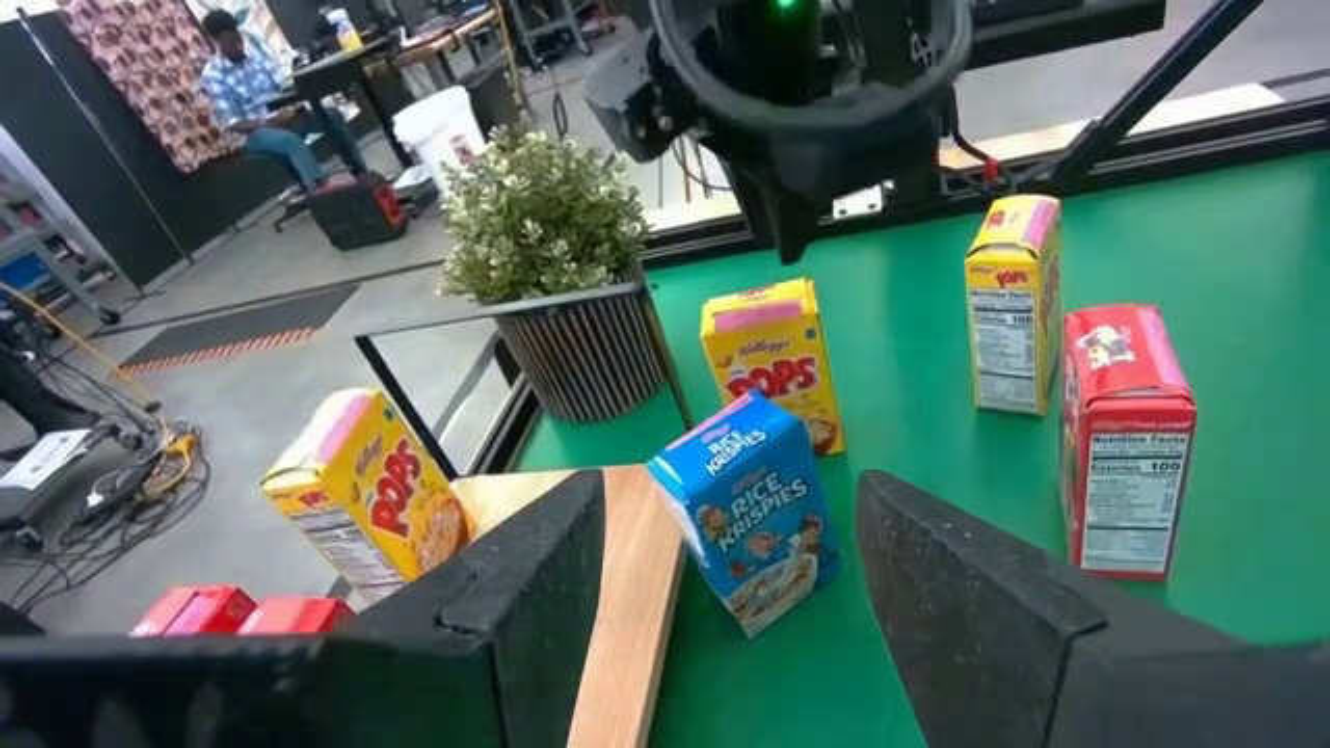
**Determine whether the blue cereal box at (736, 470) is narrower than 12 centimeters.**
yes

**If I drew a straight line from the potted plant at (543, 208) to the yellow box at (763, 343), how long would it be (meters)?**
about 0.194 meters

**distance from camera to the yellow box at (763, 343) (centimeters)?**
about 41.7 centimeters

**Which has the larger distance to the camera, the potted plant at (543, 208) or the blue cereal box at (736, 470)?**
the potted plant

